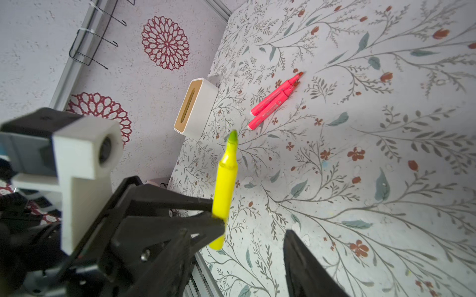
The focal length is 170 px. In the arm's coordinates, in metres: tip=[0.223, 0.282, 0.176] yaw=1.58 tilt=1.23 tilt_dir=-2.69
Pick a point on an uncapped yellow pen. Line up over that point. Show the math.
Uncapped yellow pen: at (225, 180)
Spot straight below the gripper: (346, 244)
Offset right in the picture: about -0.014 m
Offset up in the picture: about 0.037 m
Picture right, in the arm's axes = (cos(yaw), sin(yaw)) = (cos(1.58), sin(1.58)) = (-0.009, 1.000)
Picture up, in the arm's axes = (-sin(yaw), cos(yaw)) = (-1.000, -0.009)
Move = offset right * picture right + offset up * picture up = -0.014 * (-0.009, 1.000) + 0.037 * (-1.000, -0.009) = (-0.037, -0.014) m
New position = tip + move = (0.223, 0.282) + (-0.037, -0.014) = (0.186, 0.268) m
Distance to move = sqrt((-0.037)^2 + (-0.014)^2) = 0.040 m
Lined up before moving (within 0.02 m)? 0.040 >= 0.02, so no
